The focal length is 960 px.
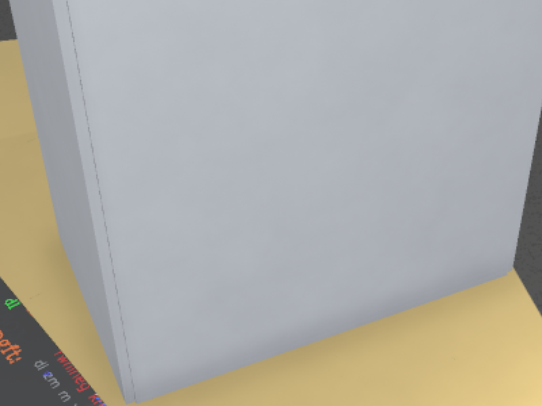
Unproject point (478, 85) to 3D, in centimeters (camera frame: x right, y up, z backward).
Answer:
(17.6, 10.0, -80.6)

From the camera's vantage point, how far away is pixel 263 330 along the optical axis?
34.63 inches

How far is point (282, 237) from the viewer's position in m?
0.819

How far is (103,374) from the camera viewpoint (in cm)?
89.8

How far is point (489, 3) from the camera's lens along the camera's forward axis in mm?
756

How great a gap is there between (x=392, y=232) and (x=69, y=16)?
36.9 cm

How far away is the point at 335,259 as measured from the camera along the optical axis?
2.827 ft

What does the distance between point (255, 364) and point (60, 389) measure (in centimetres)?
37.3

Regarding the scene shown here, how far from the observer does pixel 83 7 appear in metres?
0.627

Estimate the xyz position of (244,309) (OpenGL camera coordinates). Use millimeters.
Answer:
(-23, -93, -853)

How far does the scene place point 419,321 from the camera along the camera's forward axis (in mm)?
935

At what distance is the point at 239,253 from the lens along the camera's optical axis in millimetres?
810

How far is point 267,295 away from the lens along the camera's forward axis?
85.4 centimetres

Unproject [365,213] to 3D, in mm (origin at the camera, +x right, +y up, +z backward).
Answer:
(82, -9, -842)
